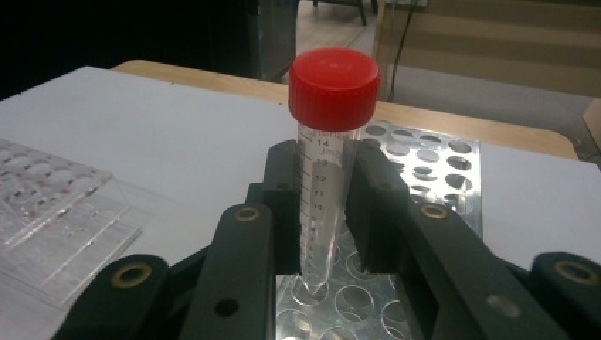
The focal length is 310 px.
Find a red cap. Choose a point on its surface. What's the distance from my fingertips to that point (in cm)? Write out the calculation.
Where the fingertips would meet: pixel (324, 187), depth: about 11.2 cm
Red cap: pixel (335, 74), depth: about 6.1 cm
Ahead = object depth - fingertip depth = 6.1 - 11.2 = -5.1 cm
Right of the fingertips: about -0.2 cm
Down from the fingertips: about -2.5 cm
Total distance = sqrt(ahead^2 + right^2 + down^2) = sqrt((-5.1)^2 + (-0.2)^2 + (-2.5)^2) = 5.7 cm
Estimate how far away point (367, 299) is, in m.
0.156
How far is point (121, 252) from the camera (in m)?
0.263
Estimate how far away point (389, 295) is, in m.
0.158
